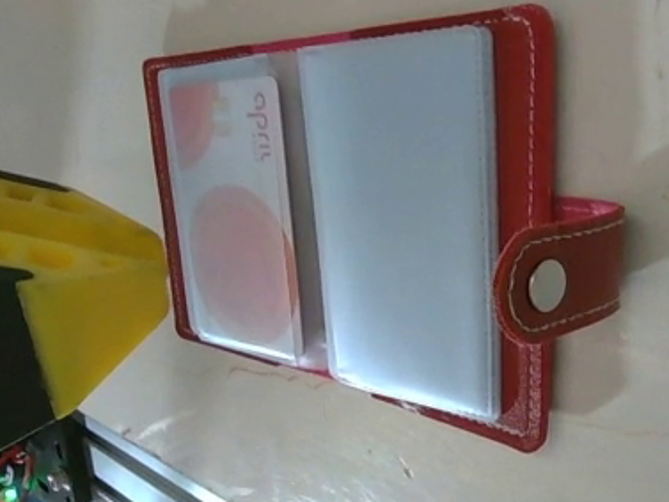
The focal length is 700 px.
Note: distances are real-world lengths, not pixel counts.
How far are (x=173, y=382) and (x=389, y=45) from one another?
0.19 meters

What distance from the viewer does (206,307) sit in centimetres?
25.1

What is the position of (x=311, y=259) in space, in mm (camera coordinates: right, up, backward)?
(-7, -3, -209)

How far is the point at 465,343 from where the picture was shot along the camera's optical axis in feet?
0.56

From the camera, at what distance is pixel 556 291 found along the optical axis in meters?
0.12

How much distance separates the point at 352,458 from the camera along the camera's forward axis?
8.94 inches

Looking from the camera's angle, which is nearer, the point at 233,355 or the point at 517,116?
the point at 517,116

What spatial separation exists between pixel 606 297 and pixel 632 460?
46mm

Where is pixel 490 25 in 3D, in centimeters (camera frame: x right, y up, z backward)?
(3.4, 4.9, -15.3)

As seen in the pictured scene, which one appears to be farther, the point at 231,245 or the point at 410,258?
the point at 231,245

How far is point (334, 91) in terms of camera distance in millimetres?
187

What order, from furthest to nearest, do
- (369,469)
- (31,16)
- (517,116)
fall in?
(31,16) → (369,469) → (517,116)

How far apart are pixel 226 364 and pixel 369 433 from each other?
7.5 centimetres

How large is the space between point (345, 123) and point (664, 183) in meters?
0.08

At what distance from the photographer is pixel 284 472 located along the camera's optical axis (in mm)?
257

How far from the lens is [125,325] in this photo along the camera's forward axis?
17.5 centimetres

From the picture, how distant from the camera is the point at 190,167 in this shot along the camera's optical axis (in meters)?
0.24

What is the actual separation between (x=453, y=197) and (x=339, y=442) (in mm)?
103

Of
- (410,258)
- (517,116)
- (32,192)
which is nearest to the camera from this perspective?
(517,116)

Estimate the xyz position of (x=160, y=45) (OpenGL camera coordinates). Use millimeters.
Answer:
(-61, 72, -253)

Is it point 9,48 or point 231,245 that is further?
point 9,48

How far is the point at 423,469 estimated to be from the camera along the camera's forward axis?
0.20 metres

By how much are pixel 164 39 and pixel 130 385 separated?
16.4 centimetres
